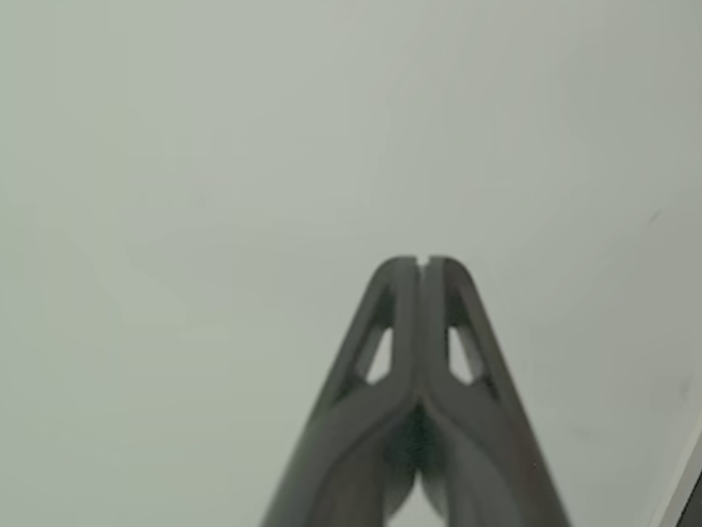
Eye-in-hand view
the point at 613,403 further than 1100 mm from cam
no
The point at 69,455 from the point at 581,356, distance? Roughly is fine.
556 mm
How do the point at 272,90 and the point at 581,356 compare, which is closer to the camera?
the point at 272,90
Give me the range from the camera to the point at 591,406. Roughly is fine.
832 mm
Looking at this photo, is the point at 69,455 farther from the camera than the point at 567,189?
yes
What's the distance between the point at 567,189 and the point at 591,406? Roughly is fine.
272 mm
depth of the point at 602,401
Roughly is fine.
829 mm
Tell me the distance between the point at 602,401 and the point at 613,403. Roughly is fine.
14 mm
